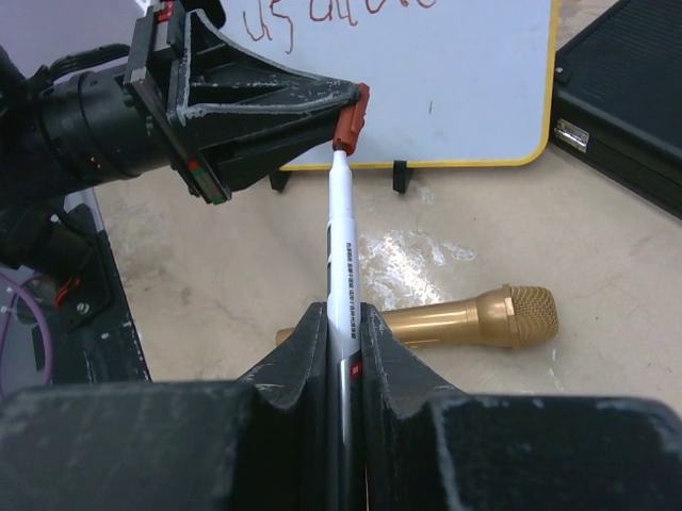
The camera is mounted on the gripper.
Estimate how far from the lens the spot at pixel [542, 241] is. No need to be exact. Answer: Approximately 366 mm
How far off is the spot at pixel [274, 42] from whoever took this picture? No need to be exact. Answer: Approximately 421 mm
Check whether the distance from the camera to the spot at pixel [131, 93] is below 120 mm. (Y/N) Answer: N
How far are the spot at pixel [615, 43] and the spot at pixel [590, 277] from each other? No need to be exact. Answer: Approximately 207 mm
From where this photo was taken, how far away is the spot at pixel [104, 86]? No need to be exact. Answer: Approximately 213 mm
